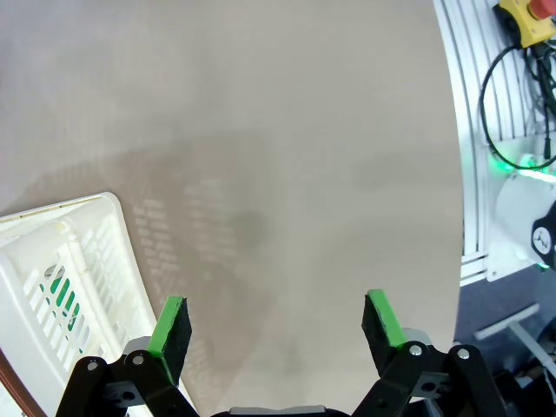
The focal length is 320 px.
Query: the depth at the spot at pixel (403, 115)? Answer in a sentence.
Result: Seen from the camera, the spot at pixel (403, 115) lies at a depth of 0.266m.
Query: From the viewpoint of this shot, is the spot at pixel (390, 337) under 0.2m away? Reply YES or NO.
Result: YES
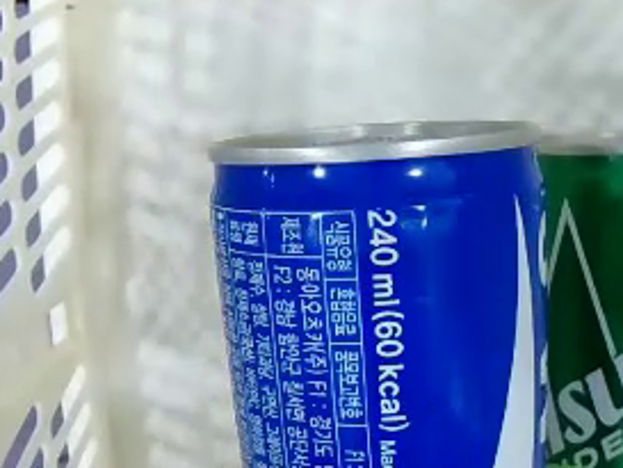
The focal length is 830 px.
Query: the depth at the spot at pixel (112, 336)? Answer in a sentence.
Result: Seen from the camera, the spot at pixel (112, 336) lies at a depth of 0.238m.
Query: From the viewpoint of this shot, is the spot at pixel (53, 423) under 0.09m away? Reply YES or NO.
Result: NO
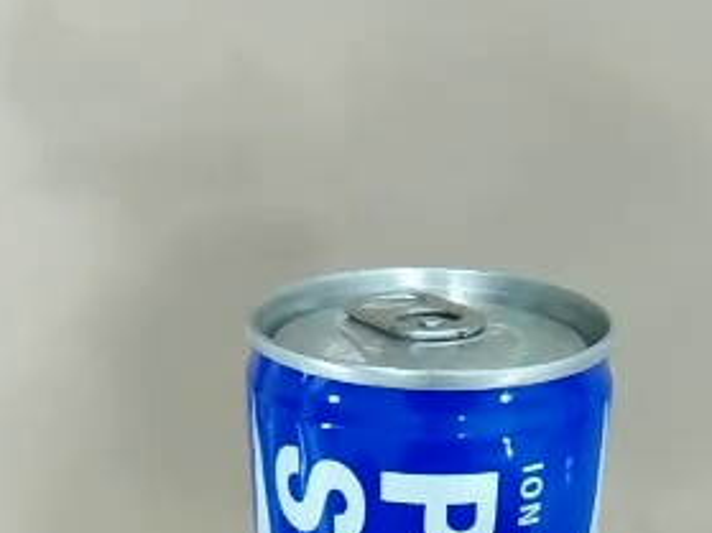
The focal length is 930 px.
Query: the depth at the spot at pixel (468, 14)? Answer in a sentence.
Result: Seen from the camera, the spot at pixel (468, 14) lies at a depth of 0.336m.
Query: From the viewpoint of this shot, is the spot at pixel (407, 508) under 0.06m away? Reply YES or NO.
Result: NO
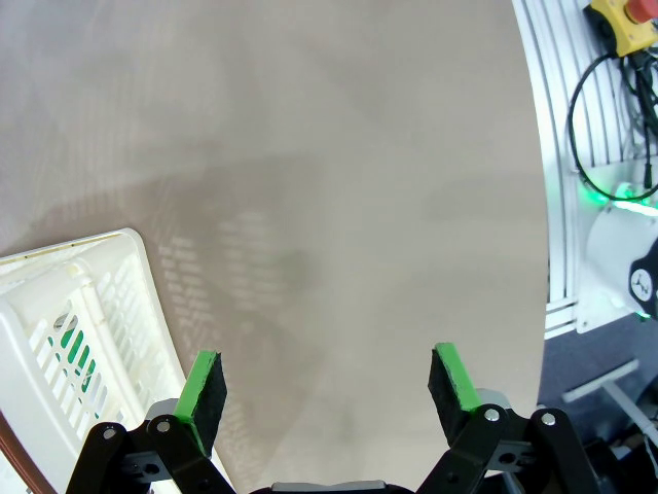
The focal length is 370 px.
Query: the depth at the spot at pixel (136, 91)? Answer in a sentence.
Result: Seen from the camera, the spot at pixel (136, 91) lies at a depth of 0.255m.
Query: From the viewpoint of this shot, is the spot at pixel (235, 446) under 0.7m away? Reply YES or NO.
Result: YES
